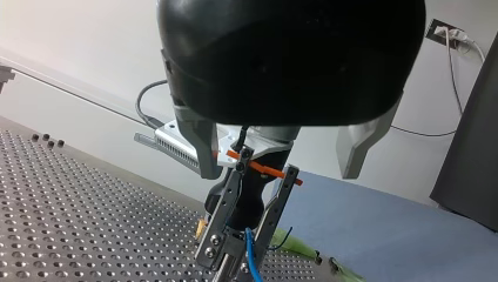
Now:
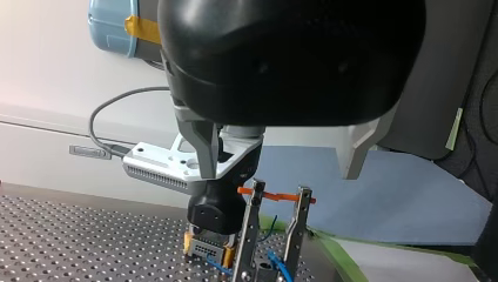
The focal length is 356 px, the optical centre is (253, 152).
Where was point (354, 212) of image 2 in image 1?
[390, 260]
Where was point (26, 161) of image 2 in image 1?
[95, 138]
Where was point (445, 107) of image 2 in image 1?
out of view
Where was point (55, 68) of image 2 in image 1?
[141, 63]
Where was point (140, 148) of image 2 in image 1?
[172, 125]
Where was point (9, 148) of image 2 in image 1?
[84, 123]
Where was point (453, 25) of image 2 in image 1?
out of view
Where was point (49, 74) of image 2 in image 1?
[135, 67]
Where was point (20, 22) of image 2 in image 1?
[122, 18]
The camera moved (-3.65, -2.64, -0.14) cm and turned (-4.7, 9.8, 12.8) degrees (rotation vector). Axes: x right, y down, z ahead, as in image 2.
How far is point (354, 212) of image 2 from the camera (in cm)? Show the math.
In image 1: (390, 260)
Lens distortion: small
Without the rotation = (390, 260) rotated by (4.7, -9.8, -12.8) degrees = (338, 200)
Parallax in x = 338 - 354 = -16 px
Pixels from centre = 338 - 253 = 85 px
Depth = (focal length * move right - pixels from centre * move ahead) / parallax = (356 * (-3.65) - 85 * (-0.14)) / (-16) = (-1299.4 - (-11.9)) / (-16) = -1287.5 / (-16) = 80.5 cm
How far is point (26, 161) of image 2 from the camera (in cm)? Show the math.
In image 1: (95, 138)
Lens distortion: small
Without the rotation = (95, 138) rotated by (4.7, -9.8, -12.8) degrees = (13, 152)
Parallax in x = 13 - 26 = -13 px
Pixels from centre = 13 - 253 = -240 px
Depth = (focal length * move right - pixels from centre * move ahead) / parallax = (356 * (-3.65) - (-240) * (-0.14)) / (-13) = (-1299.4 - 33.6) / (-13) = -1333 / (-13) = 102.5 cm
